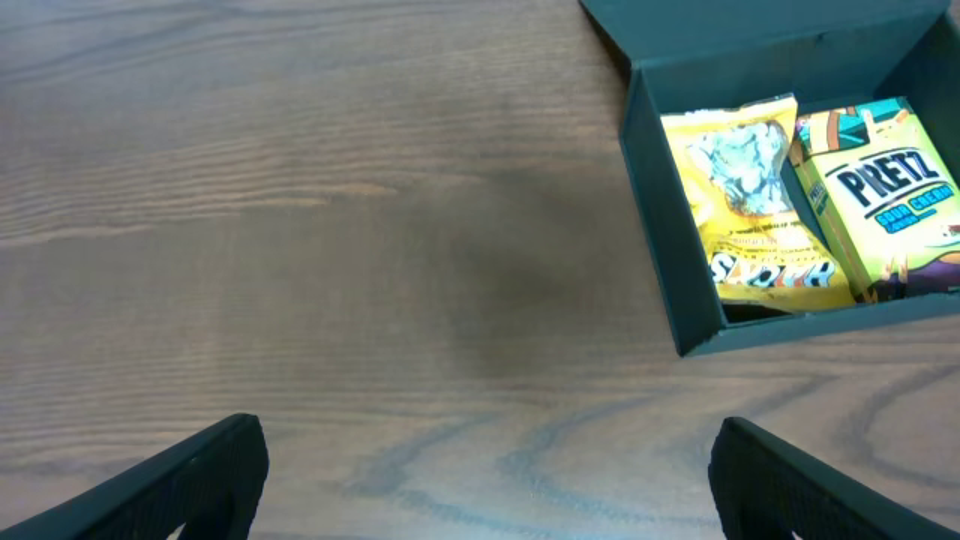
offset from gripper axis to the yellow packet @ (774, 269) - 184 mm to the right, 61 mm down
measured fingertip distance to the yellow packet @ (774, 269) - 281 mm
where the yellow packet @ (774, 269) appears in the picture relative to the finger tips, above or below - above
